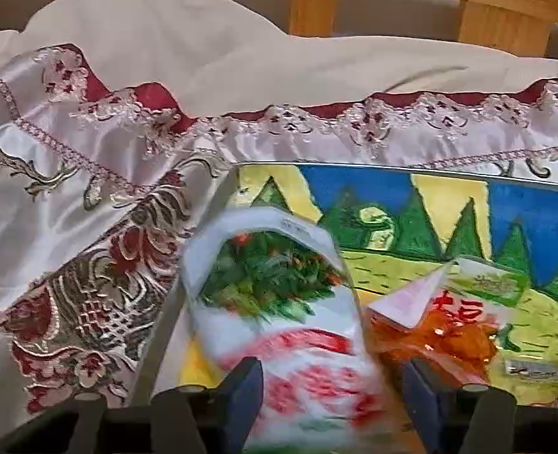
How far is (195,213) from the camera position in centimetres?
30.5

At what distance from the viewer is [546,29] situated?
462mm

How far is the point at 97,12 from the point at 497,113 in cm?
38.5

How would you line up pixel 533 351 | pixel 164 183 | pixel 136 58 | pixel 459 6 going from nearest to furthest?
1. pixel 533 351
2. pixel 164 183
3. pixel 136 58
4. pixel 459 6

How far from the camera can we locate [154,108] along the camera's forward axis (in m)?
0.333

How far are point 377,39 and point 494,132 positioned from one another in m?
0.145

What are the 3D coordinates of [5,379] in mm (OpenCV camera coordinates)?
(-124, 65, 178)

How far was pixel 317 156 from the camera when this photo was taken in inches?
14.39

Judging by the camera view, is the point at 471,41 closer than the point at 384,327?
No

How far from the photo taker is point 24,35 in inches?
14.86

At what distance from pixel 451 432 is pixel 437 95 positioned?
0.360 metres

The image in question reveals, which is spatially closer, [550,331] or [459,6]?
[550,331]

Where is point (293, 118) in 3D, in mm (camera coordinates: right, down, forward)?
(11, -91, 393)

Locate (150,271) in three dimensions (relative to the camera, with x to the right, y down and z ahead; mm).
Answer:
(-73, 25, 263)

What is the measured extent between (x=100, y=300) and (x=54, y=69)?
215 mm

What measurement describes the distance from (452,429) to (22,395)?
7.18 inches

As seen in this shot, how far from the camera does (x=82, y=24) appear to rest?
0.391 metres

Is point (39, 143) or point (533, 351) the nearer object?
point (533, 351)

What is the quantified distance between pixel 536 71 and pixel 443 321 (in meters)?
0.352

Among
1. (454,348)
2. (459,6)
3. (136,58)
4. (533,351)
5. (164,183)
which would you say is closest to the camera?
(454,348)

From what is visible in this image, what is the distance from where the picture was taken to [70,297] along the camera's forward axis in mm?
221

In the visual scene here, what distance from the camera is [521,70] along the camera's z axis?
1.358 ft

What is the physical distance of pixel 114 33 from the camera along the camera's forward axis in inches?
15.61
